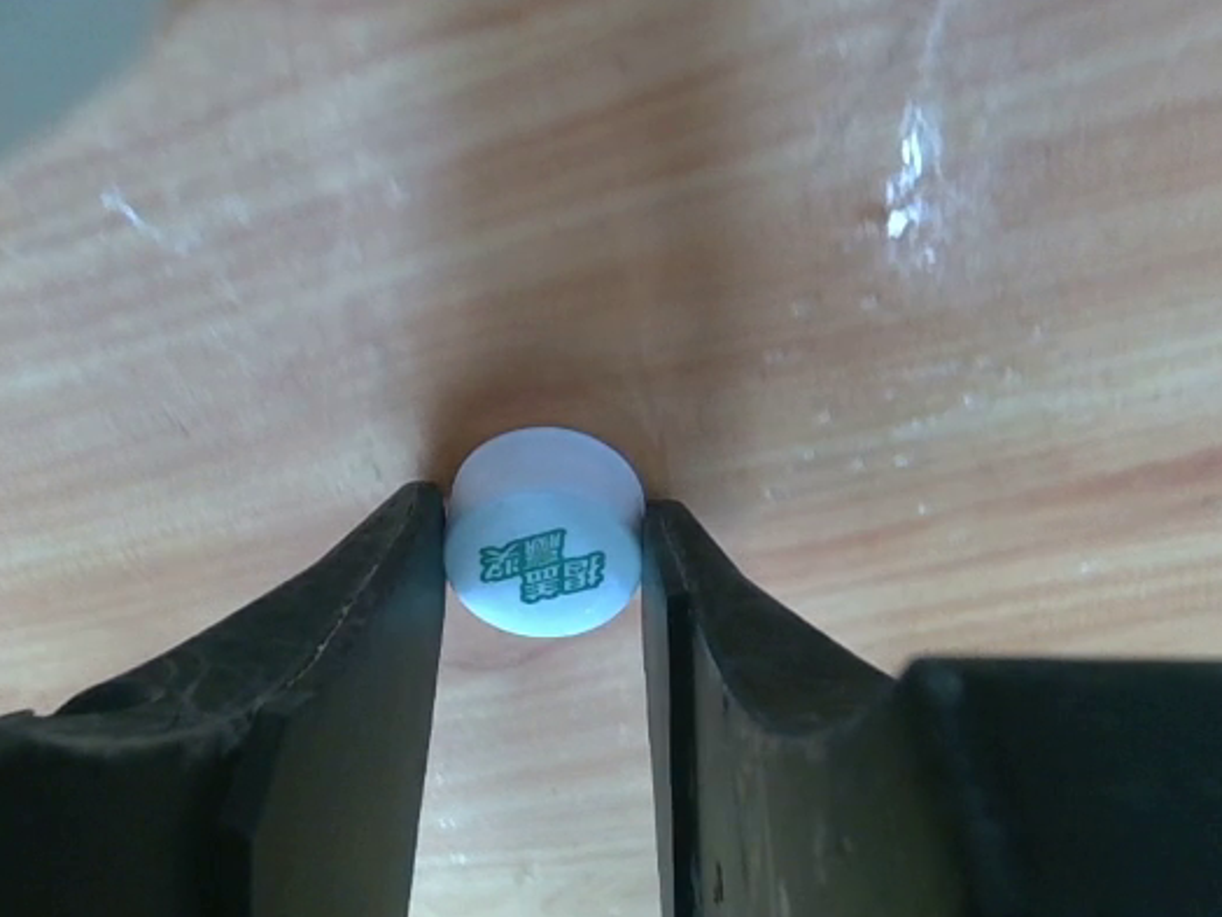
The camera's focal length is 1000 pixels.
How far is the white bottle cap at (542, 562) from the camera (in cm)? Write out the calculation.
Physical size ≈ 3.0 cm
Edge pixels: (540, 636), (548, 428)
Size in the image = √((548 − 540)² + (636 − 428)²) = 208 px
Distance from the camera = focal length × physical size ÷ size in the image = 1000 × 3.0 ÷ 208 = 14.4 cm
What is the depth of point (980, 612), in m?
0.16
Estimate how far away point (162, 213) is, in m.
0.13
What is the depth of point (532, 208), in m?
0.13
